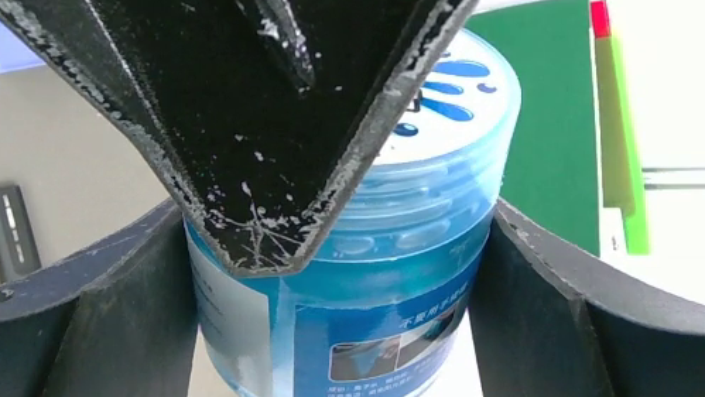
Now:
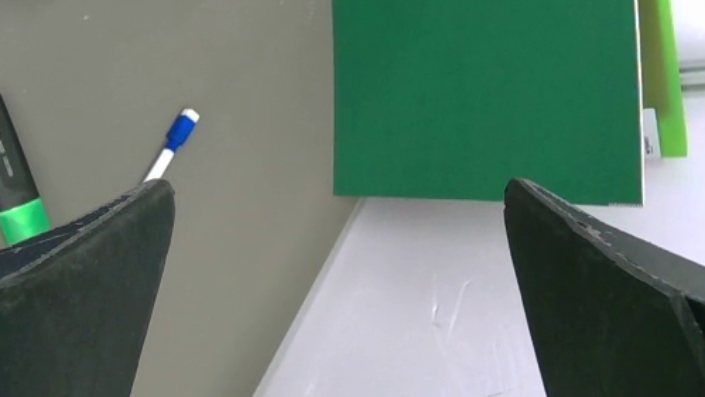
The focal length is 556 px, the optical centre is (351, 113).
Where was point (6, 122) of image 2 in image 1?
[21, 211]
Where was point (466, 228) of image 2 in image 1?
hidden
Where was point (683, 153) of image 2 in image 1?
[645, 250]
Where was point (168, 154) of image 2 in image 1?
hidden
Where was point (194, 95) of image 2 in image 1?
hidden
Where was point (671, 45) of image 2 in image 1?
[633, 151]
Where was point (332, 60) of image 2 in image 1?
hidden
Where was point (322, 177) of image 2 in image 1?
hidden
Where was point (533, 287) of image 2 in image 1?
on the gripper
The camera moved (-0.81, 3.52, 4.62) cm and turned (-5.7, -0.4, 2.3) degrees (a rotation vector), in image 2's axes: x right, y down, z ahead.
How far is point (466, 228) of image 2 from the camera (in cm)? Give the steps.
In image 1: hidden, so can't triangulate
Depth ~ 63.1 cm
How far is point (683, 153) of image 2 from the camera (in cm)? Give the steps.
In image 1: (645, 250)
Lens distortion: small
Corrected for the turn = (645, 250) rotated by (5.7, 0.4, -2.3) degrees = (649, 181)
Shift in x = 649 - 683 = -34 px
Pixels from centre = 649 - 351 = 298 px
Depth = (focal length * move right - pixels from centre * move ahead) / shift = (556 * (-0.81) - 298 * 4.62) / (-34) = (-450.36 - 1376.76) / (-34) = -1827.12 / (-34) = 53.7 cm
